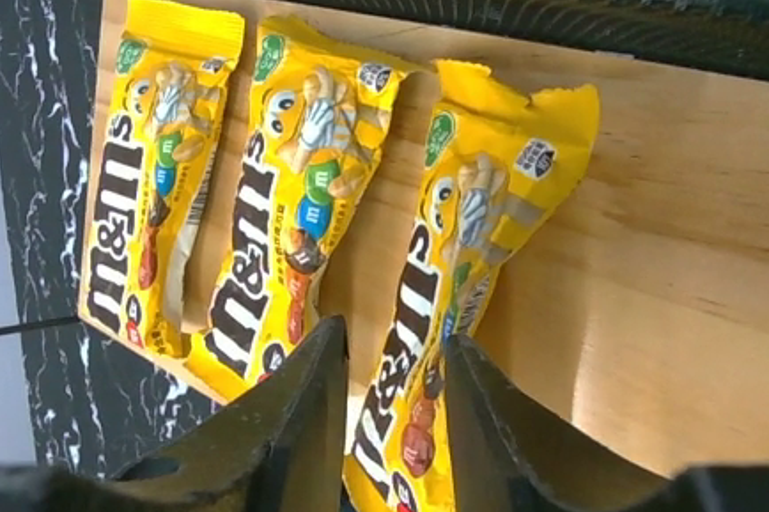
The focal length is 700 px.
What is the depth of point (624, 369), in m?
0.178
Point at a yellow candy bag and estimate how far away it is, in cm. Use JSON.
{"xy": [179, 52], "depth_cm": 24.5}
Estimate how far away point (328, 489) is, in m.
0.111
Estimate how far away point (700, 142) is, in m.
0.162
